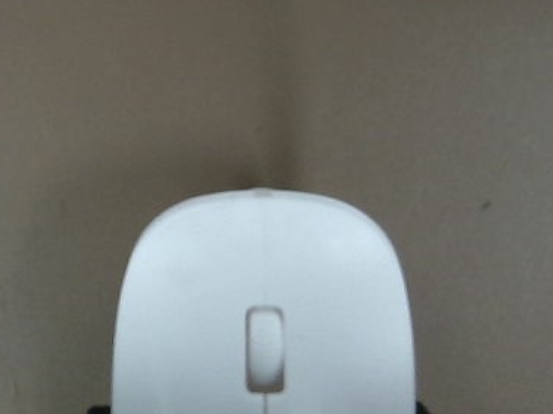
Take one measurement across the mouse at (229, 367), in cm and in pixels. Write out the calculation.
Actual size ≈ 5.7 cm
Endpoints: (114, 367), (413, 367)
Apparent size = 413 − 114 = 299 px
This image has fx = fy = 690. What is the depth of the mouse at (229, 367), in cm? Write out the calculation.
Depth = focal length × actual size ÷ apparent size = 690 × 5.7 ÷ 299 = 13.2 cm
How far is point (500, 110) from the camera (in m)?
0.157
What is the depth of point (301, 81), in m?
0.156
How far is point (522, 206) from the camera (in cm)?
16.1
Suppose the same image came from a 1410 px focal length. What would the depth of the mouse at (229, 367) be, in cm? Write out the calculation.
Depth = focal length × actual size ÷ apparent size = 1410 × 5.7 ÷ 299 = 26.9 cm
